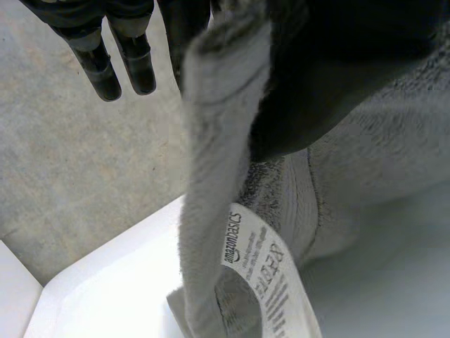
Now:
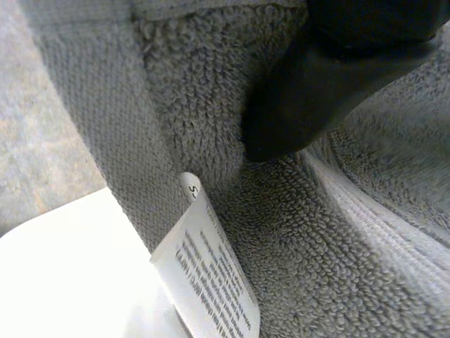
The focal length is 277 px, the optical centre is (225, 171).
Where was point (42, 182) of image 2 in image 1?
[72, 235]
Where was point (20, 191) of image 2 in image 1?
[55, 245]
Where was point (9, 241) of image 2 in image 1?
[52, 288]
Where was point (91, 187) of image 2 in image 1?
[112, 233]
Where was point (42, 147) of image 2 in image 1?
[69, 207]
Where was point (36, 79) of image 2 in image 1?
[59, 154]
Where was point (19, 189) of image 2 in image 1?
[54, 243]
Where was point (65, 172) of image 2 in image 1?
[89, 224]
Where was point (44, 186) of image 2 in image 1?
[74, 238]
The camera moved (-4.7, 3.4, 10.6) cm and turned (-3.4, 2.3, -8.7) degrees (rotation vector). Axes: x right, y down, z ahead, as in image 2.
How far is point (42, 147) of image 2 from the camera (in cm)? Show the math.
Match in image 1: (69, 207)
Lens distortion: small
With the camera's turn undone = (69, 207) rotated by (3.4, -2.3, 8.7) degrees = (52, 166)
Parallax in y = 166 - 147 = 19 px
Pixels from centre = 166 - 171 = -5 px
Depth = (focal length * move down - pixels from centre * move ahead) / parallax = (277 * 3.4 - (-5) * 10.6) / 19 = (941.8 - (-53)) / 19 = 994.8 / 19 = 52.4 cm
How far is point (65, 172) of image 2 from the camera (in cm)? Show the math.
Match in image 1: (89, 224)
Lens distortion: small
With the camera's turn undone = (89, 224) rotated by (3.4, -2.3, 8.7) degrees = (71, 186)
Parallax in y = 186 - 172 = 14 px
Pixels from centre = 186 - 171 = 15 px
Depth = (focal length * move down - pixels from centre * move ahead) / parallax = (277 * 3.4 - 15 * 10.6) / 14 = (941.8 - 159) / 14 = 782.8 / 14 = 55.9 cm
